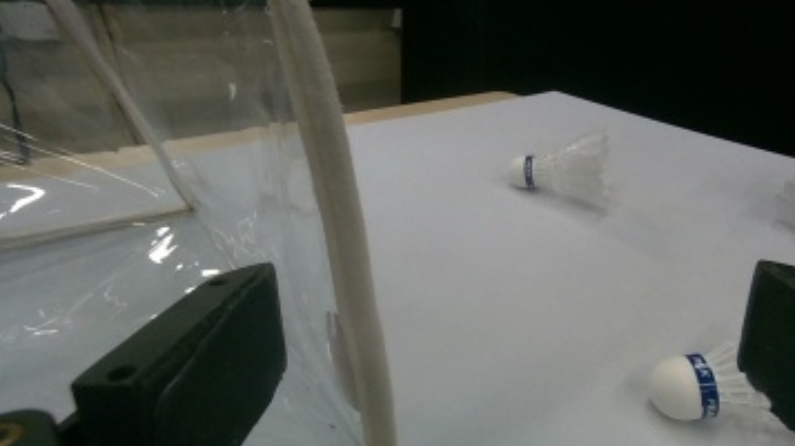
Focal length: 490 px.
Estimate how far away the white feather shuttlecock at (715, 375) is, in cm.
19.9
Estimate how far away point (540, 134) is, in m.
0.53
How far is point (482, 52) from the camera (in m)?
1.31
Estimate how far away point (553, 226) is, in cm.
34.4
